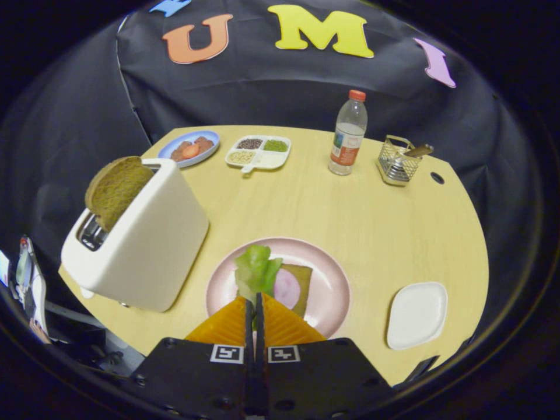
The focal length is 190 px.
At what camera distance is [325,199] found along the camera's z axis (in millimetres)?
384

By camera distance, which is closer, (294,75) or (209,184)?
(209,184)

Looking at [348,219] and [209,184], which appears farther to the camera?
[209,184]

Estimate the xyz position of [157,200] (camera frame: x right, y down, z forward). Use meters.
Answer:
(-0.145, -0.013, 0.189)

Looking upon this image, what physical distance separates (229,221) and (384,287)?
1.016 feet

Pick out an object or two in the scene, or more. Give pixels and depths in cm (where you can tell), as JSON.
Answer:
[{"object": "green leafy lettuce", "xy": [256, 271]}, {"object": "white toaster", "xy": [146, 250], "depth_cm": 17.6}, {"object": "round pink plate", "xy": [333, 291], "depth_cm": 24.1}, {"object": "brown bread slice", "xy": [114, 189], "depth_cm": 14.8}, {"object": "dark bread slice", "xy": [303, 283], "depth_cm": 23.6}, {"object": "white square tray", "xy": [417, 315]}]

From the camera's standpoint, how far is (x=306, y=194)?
394mm

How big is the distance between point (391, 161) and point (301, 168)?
22.6cm

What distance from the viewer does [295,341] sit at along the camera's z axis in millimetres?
74

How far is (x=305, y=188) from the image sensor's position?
407 millimetres

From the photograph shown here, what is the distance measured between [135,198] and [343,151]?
0.392 metres

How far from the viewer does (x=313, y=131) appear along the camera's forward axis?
596mm

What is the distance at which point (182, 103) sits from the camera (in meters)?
0.615

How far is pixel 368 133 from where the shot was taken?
2.163 ft

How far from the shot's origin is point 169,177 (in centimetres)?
20.5

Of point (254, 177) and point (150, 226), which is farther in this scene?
point (254, 177)

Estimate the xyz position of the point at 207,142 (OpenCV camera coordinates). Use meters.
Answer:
(-0.217, -0.242, 0.514)

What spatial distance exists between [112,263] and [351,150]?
45.7 centimetres
